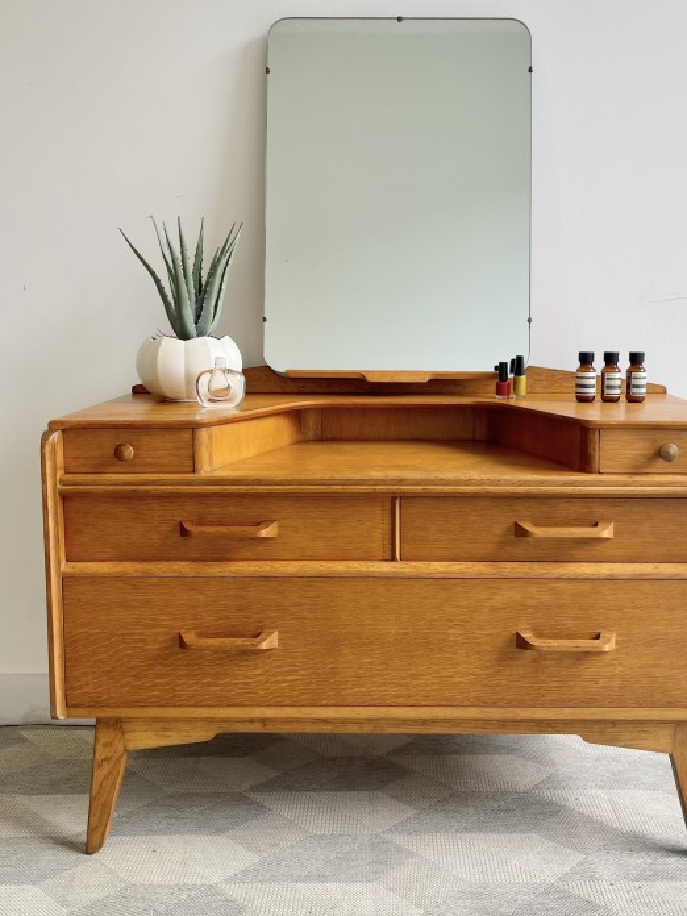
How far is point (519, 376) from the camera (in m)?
2.38
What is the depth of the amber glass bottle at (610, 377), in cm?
217.6
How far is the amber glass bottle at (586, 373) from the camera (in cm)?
218.8
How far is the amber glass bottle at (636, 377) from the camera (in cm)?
216.6
